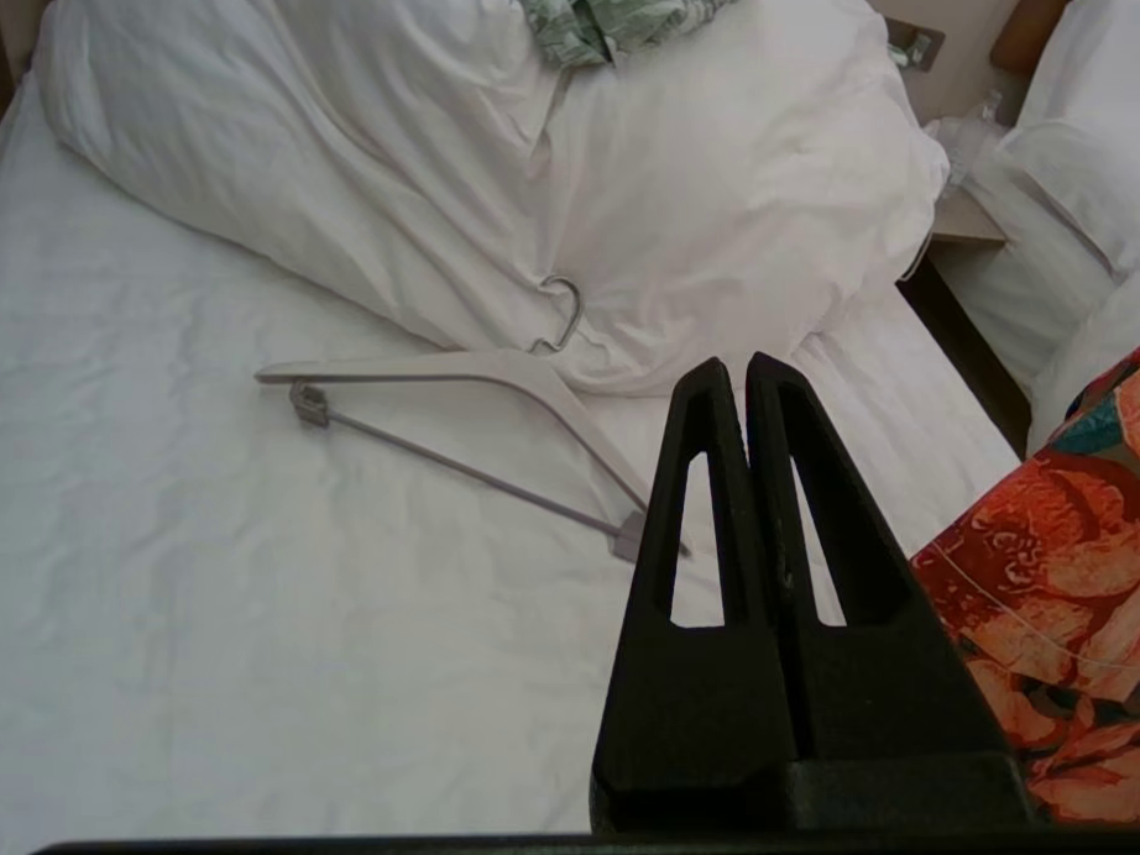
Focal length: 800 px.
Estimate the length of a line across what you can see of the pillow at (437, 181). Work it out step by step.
True span ≈ 104.8 cm
Edge pixels: (110, 181), (945, 181)
Apparent span = 945 - 110 = 835 px
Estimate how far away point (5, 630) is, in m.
0.546
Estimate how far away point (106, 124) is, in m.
0.820
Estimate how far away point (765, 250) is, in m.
0.890
